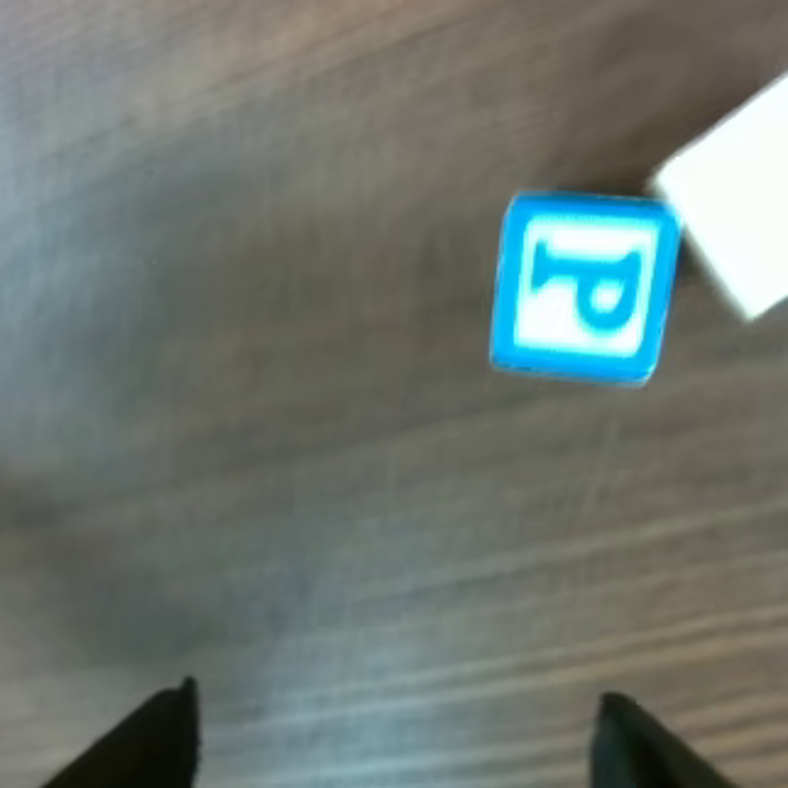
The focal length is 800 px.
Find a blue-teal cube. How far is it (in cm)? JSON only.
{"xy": [588, 245], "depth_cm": 13.8}
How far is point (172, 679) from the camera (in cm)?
22.7
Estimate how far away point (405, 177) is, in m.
0.173
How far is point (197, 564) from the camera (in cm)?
21.4
